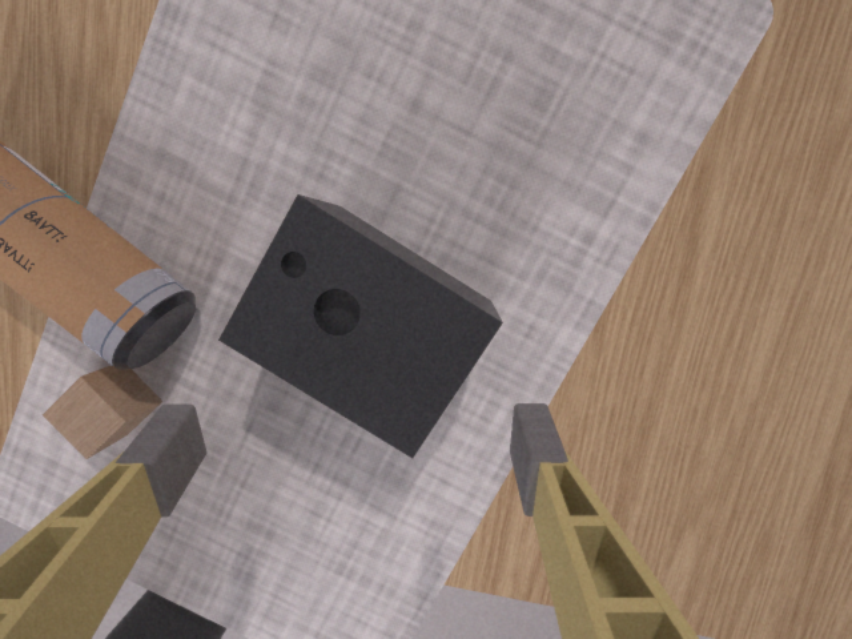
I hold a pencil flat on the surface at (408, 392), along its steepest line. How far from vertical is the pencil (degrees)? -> 90°
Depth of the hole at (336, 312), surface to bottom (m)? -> 0.010 m
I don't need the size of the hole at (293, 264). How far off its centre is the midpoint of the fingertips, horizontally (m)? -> 0.059 m
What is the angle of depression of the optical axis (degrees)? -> 80°
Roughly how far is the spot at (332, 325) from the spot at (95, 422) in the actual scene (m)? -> 0.153 m
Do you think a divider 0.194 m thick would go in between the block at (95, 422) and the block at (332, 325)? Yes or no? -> no
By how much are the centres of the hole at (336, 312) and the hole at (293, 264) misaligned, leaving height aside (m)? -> 0.026 m
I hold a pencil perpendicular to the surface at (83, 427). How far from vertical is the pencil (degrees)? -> 0°
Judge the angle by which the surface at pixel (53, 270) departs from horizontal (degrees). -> 13°
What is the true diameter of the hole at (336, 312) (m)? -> 0.020 m
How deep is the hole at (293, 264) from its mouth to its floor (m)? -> 0.007 m
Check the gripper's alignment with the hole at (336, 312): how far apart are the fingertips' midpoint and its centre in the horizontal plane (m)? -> 0.033 m
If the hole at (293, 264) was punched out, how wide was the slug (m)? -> 0.011 m
